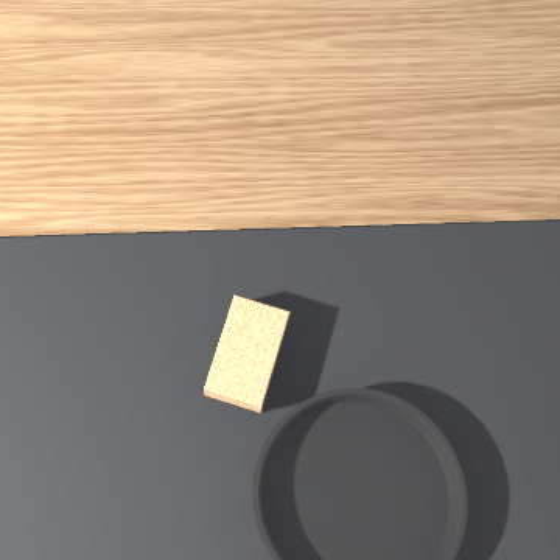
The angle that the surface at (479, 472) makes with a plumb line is 90 degrees.
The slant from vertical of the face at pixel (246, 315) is 90 degrees.
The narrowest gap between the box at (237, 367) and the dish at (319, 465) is 12 mm.
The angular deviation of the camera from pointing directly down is 19 degrees.
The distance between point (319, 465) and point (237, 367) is 75 mm.
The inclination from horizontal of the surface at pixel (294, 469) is 0 degrees.
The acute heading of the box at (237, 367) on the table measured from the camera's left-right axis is 74 degrees.
